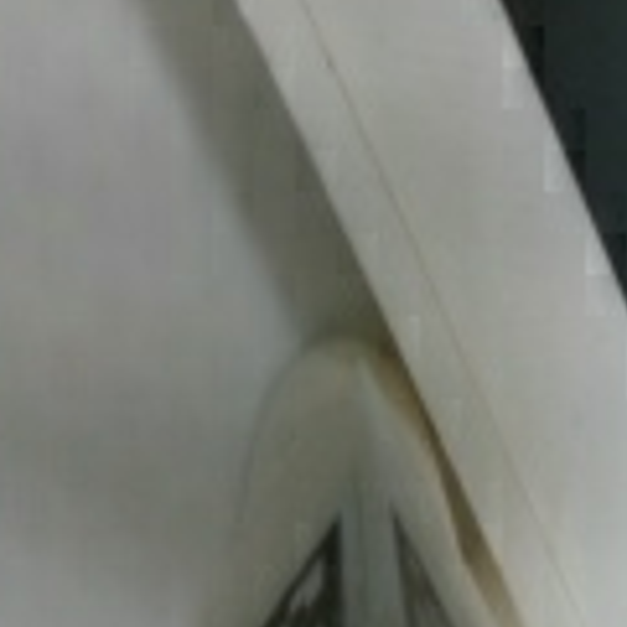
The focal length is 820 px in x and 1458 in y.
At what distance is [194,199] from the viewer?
5.35 inches

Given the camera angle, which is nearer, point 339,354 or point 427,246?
point 427,246

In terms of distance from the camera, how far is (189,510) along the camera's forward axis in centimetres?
14.2

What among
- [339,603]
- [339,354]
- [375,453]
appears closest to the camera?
[339,603]

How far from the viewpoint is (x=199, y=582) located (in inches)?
5.67

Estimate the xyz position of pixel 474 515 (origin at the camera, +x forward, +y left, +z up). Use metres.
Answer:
(0.118, -0.023, -0.017)

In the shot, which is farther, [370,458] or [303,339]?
[303,339]

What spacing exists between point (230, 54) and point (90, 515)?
51 millimetres

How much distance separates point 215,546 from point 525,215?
6.4cm

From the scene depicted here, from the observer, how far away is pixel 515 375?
0.372ft

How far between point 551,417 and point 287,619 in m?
0.053

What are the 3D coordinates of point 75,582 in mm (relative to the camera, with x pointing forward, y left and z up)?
(144, 41, -26)

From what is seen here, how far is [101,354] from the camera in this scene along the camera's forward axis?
0.457ft

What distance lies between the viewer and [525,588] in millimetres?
117

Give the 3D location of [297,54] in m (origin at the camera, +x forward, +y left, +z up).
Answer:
(0.108, 0.002, 0.019)

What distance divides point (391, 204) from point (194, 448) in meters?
0.048

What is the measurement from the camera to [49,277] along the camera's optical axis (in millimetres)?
138

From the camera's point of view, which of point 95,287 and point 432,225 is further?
point 95,287

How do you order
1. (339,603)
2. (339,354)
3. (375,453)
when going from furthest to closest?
(339,354) > (375,453) > (339,603)

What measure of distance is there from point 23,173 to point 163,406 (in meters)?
0.031

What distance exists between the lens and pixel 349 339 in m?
0.137

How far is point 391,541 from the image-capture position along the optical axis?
0.075 meters
